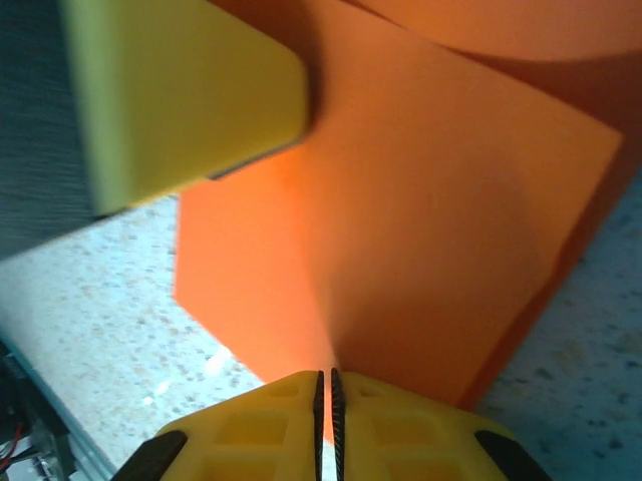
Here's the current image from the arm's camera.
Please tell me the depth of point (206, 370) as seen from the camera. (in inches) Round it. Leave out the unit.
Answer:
5
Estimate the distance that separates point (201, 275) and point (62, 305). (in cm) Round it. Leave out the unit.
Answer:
15
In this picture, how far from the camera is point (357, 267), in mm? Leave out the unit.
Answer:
81
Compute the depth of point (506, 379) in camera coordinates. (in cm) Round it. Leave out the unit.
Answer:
7
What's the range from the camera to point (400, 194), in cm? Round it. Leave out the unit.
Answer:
7
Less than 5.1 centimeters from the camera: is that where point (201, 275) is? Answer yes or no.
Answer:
no
